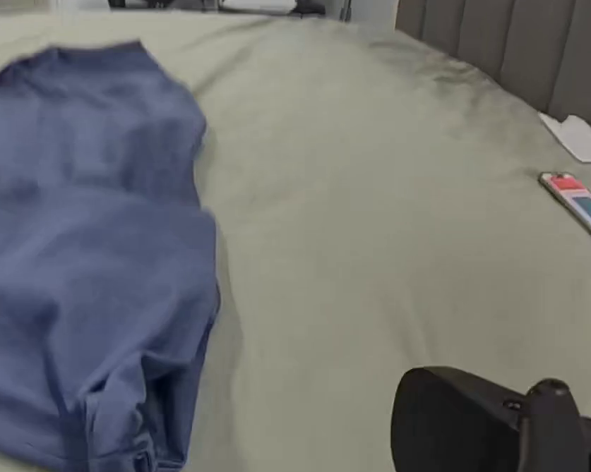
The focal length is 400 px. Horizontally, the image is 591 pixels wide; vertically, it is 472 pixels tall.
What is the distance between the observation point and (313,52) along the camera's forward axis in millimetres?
717

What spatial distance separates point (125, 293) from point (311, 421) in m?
0.115

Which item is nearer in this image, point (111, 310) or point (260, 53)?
point (111, 310)

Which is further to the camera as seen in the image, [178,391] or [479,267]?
[479,267]

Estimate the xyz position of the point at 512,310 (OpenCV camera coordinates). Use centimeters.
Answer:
(15.8, 5.5, 26.8)

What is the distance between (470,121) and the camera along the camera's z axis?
563 mm

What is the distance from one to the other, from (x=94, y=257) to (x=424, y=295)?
20.9cm

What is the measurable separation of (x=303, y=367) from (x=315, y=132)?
281 millimetres

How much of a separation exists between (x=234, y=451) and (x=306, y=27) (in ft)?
3.253

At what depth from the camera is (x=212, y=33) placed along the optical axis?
73.1 centimetres

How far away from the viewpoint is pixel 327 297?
9.58 inches

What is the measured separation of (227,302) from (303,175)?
0.525 feet

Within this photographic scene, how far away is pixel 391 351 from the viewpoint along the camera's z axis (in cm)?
22.2

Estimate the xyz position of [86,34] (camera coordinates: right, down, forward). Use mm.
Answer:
(-392, -399, 642)

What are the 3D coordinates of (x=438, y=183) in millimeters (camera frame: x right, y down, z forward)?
(144, -48, 390)

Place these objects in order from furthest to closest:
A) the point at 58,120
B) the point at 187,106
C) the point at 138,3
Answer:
the point at 138,3 → the point at 187,106 → the point at 58,120

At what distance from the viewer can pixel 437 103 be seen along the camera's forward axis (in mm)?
599

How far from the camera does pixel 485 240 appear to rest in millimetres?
329

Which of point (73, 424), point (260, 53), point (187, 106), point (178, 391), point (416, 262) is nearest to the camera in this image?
point (73, 424)

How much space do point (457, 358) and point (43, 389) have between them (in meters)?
0.221

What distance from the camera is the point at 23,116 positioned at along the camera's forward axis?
33.5 cm

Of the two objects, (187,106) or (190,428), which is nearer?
(190,428)

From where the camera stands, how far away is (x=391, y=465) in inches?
6.70
